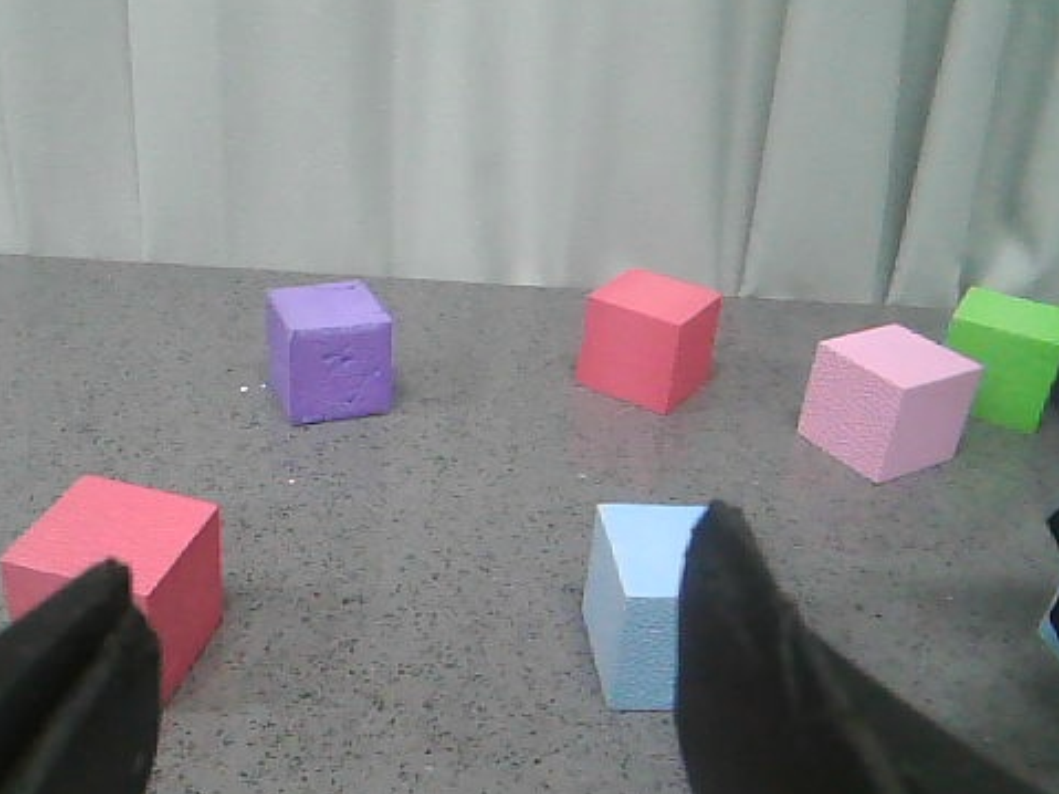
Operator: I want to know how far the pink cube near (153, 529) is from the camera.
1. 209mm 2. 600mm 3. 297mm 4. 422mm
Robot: 4.
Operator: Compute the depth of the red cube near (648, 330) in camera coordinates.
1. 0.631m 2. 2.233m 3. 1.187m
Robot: 1.
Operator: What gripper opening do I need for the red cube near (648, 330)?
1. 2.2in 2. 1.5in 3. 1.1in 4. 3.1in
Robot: 4.
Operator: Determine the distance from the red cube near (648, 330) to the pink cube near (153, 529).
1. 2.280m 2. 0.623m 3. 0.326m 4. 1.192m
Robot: 3.
